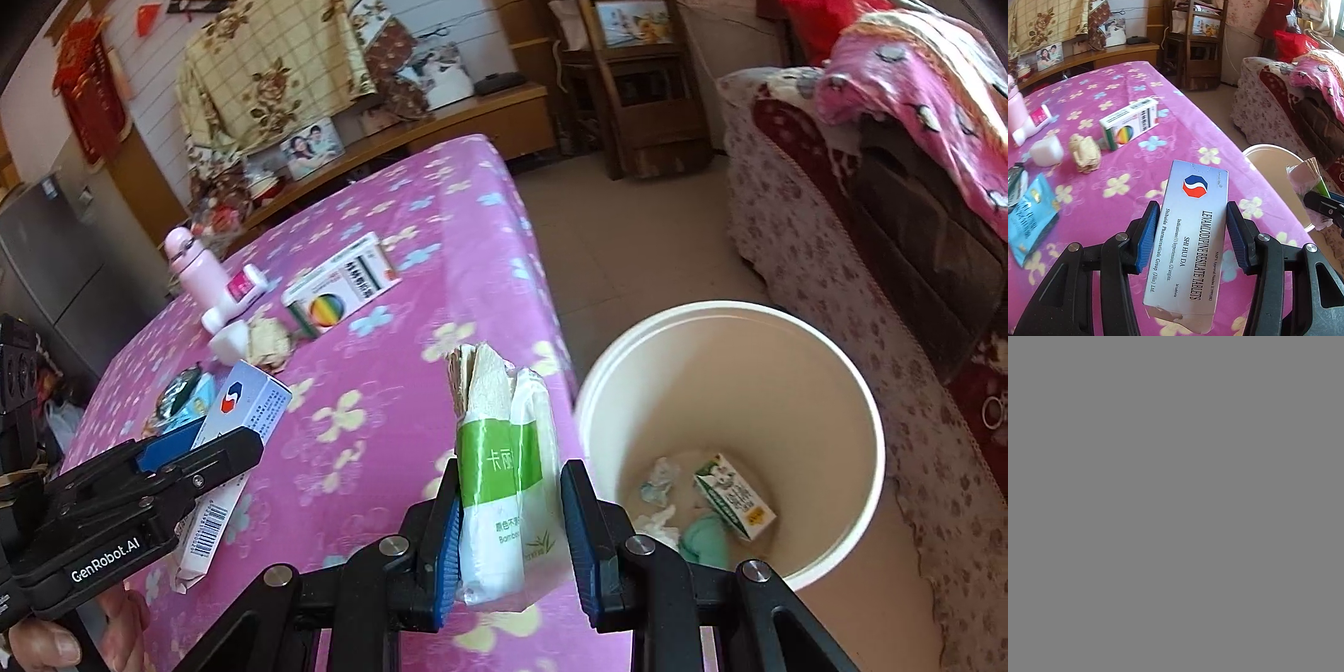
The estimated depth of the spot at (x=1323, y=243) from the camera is 0.52 m.
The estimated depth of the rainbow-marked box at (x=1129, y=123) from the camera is 0.25 m.
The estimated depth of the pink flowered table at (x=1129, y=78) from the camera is 0.48 m.
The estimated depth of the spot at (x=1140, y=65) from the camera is 0.58 m.
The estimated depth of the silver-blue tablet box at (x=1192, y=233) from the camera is 0.10 m.
